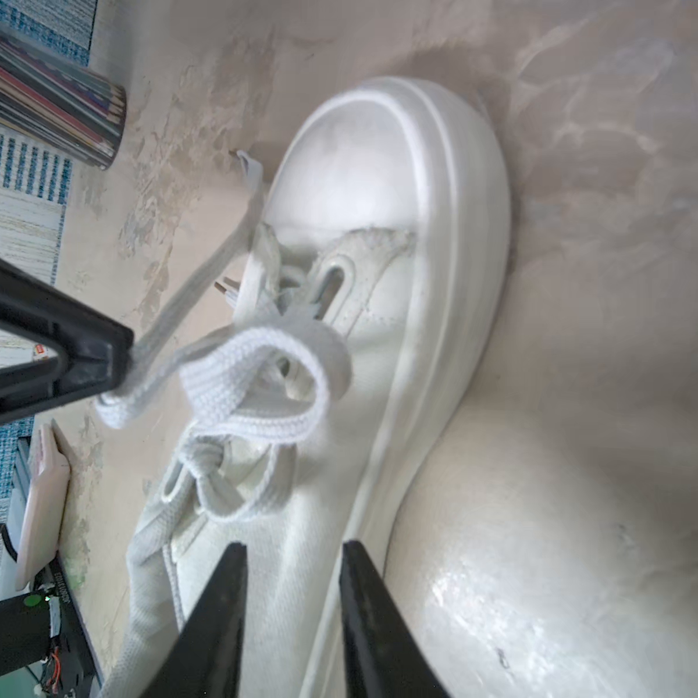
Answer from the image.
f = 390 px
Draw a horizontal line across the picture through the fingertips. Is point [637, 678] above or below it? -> below
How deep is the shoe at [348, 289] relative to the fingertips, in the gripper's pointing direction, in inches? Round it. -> 2
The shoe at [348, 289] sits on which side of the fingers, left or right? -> right
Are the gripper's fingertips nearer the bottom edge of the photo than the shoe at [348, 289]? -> yes
